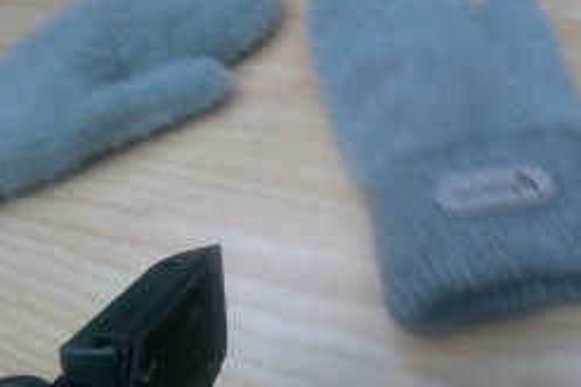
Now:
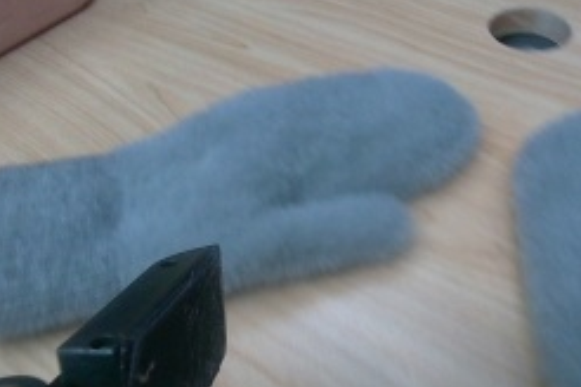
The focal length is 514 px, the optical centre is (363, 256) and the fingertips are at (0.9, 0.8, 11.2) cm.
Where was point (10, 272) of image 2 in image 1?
out of view
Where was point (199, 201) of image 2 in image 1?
[36, 92]
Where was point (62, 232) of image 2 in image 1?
out of view
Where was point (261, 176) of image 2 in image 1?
[86, 61]
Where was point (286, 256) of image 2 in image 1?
[121, 114]
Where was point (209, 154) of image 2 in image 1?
[40, 59]
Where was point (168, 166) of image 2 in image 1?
[6, 76]
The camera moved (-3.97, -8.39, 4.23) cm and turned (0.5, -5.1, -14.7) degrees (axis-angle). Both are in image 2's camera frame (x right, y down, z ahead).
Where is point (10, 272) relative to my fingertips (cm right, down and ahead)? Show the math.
Match in image 1: out of view, so can't triangulate
Depth by eye ≈ 18.0 cm
Right of the camera = (x - centre x) * depth / focal length = (10 - 363) * 18.0 / 514 = -12.4 cm
Down from the camera = (y - centre y) * depth / focal length = (272 - 256) * 18.0 / 514 = 0.6 cm
From the fingertips = (right, down, depth) - fingertips = (-12.4, 0.6, 18.0) - (0.9, 0.8, 11.2) = (-13.3, -0.2, 6.8) cm
Would closing now pinch that exact spot? no
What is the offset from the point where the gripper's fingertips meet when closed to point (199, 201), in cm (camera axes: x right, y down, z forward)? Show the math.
Match in image 1: (36, 92)
Lens distortion: small
With the camera's turn undone = (36, 92) rotated by (-0.5, 5.1, 14.7) degrees = (145, 36)
Disparity in y = 36 - 201 = -165 px
Pixels from centre = 36 - 256 = -220 px
Depth = (focal length * move down - pixels from centre * move ahead) / disparity = (514 * (-8.39) - (-220) * 4.23) / (-165) = (-4312.46 - (-930.6)) / (-165) = -3381.86 / (-165) = 20.5 cm
Right of the camera = (x - centre x) * depth / focal length = (199 - 363) * 20.5 / 514 = -6.5 cm
Down from the camera = (y - centre y) * depth / focal length = (201 - 256) * 20.5 / 514 = -2.2 cm
From the fingertips = (right, down, depth) - fingertips = (-6.5, -2.2, 20.5) - (0.9, 0.8, 11.2) = (-7.4, -3.0, 9.3) cm
Would closing now pinch that exact spot? no
